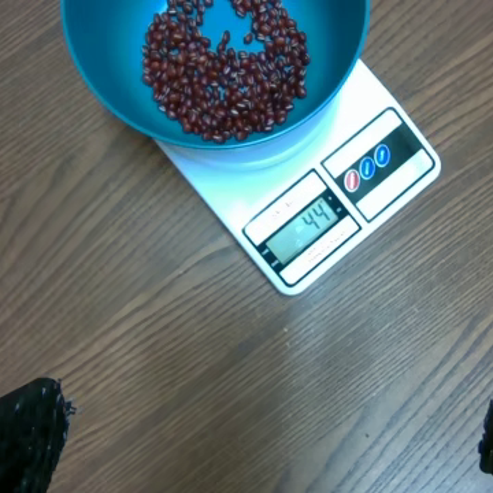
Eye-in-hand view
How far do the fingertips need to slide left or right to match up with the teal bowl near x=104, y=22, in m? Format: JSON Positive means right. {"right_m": -0.108}
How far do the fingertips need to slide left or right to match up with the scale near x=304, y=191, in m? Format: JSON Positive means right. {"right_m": 0.015}
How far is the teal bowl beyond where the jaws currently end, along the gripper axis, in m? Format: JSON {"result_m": 0.229}
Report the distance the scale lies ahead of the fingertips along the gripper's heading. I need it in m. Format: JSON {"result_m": 0.229}
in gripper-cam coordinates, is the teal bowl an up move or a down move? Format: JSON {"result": "up"}
